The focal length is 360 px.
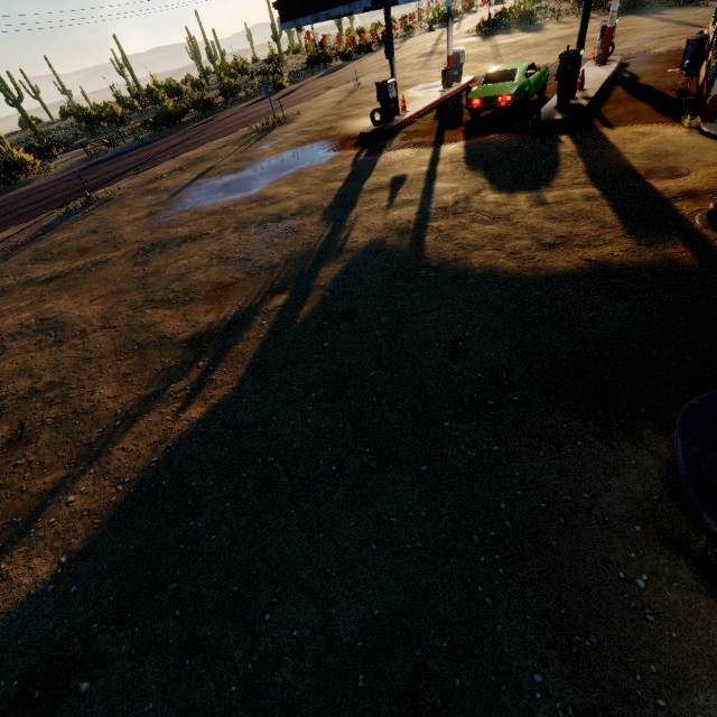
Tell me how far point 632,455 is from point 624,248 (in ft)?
14.1

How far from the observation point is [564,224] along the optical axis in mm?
7277

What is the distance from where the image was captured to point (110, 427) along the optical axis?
566cm

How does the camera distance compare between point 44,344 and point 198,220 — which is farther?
point 198,220

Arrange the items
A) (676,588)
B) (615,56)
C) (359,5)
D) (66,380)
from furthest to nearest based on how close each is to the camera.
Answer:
(615,56), (359,5), (66,380), (676,588)

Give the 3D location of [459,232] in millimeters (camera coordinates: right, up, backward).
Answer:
(2246, 2792, -7941)

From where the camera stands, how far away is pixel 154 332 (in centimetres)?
737

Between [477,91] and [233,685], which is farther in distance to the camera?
[477,91]

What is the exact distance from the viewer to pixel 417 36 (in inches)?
2002

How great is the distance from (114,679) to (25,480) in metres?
3.45

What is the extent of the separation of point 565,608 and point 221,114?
119ft

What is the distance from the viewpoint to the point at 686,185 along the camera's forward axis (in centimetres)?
740

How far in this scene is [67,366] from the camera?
702cm

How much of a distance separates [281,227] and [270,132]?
1359 cm

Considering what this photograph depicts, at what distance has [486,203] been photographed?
8.70 metres

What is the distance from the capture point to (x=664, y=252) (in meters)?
5.93

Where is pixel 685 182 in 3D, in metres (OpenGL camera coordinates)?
(6.87, 3.71, -7.54)

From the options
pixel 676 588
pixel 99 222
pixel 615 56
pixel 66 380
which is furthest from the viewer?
pixel 615 56

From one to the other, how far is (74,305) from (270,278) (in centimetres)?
518

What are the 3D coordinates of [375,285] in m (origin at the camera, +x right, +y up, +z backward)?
(0.34, 1.44, -7.06)

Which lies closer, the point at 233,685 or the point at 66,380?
the point at 233,685

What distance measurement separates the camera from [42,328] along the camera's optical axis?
8422 millimetres

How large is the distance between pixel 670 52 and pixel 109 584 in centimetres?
2793
